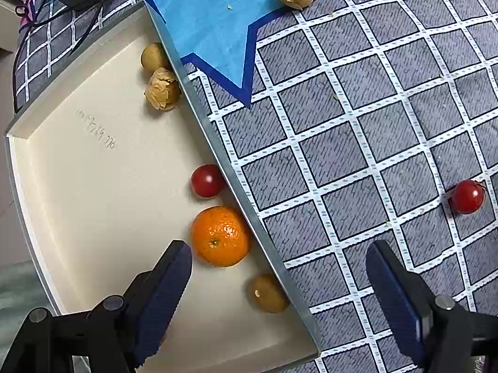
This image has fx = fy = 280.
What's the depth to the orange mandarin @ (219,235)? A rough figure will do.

It's 15 centimeters away.

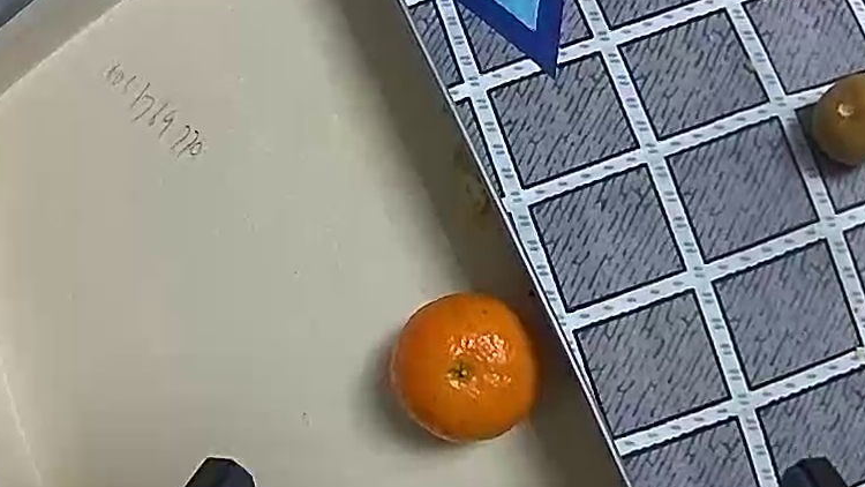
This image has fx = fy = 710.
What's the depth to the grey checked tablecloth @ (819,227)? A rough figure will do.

It's 20 centimeters away.

